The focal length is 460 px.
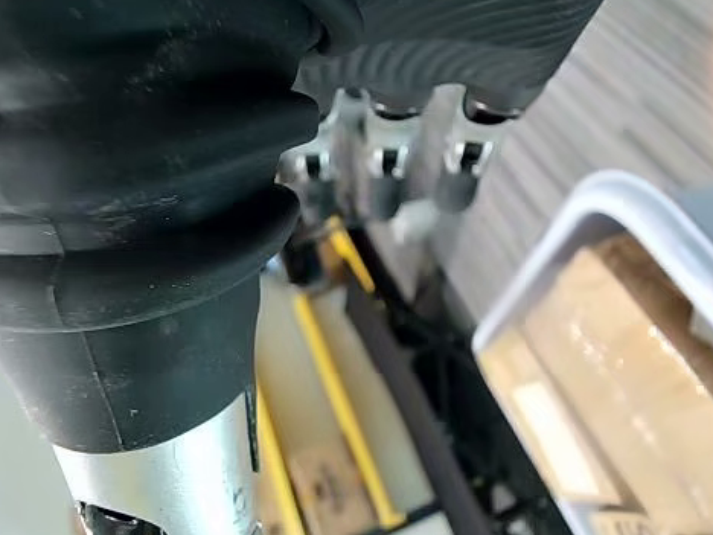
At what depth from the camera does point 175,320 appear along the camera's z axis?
0.07 metres

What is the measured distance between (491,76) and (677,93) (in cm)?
81.6

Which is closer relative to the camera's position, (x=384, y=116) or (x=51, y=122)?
(x=51, y=122)

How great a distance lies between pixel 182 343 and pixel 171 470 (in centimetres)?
2.9

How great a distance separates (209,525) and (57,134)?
0.08 meters

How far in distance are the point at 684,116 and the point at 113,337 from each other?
2.889ft

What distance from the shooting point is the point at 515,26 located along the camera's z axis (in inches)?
3.00

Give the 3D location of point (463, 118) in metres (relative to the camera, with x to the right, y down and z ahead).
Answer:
(0.031, -0.043, 0.136)

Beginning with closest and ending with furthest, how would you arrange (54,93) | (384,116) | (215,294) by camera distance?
(54,93) → (215,294) → (384,116)

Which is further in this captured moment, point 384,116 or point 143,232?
point 384,116

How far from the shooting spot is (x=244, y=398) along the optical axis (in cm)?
8.8

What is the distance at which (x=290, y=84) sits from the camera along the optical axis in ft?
0.21

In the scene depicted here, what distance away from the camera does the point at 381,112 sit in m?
0.14

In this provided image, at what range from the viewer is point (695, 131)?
723mm

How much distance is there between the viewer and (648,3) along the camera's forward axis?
723 mm

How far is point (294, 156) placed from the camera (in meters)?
0.16

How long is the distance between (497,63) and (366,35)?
0.092 feet

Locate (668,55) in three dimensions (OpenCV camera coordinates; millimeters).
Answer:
(469, -320, 734)

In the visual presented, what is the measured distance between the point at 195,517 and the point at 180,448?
0.059 feet

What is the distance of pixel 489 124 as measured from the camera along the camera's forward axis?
0.14m

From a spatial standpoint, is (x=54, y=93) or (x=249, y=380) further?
(x=249, y=380)

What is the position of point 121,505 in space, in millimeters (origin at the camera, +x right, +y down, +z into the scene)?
(-43, 44, 81)

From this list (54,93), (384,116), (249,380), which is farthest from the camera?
(384,116)
